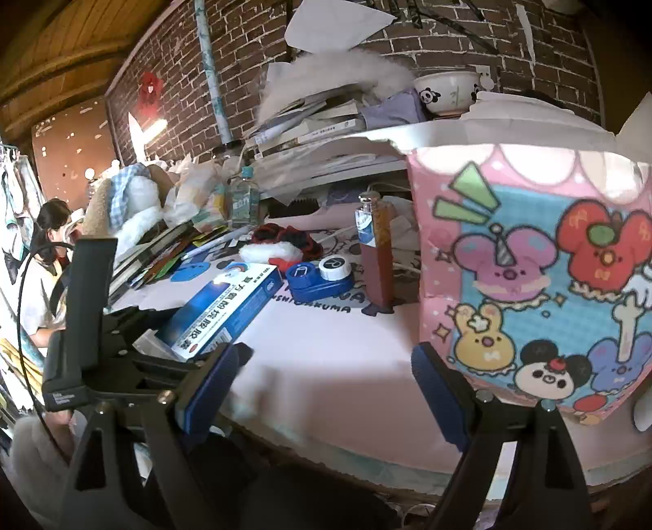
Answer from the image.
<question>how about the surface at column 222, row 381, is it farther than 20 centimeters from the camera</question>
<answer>Nope</answer>
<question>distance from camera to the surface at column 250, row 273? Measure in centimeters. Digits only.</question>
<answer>25</answer>
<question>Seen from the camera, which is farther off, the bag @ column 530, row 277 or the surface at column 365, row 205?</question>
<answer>surface at column 365, row 205</answer>
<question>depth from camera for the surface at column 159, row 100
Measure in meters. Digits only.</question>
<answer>0.78</answer>
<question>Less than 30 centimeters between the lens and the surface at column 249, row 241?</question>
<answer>Nope</answer>
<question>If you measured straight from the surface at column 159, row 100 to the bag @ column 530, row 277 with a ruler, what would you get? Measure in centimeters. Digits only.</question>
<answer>142</answer>
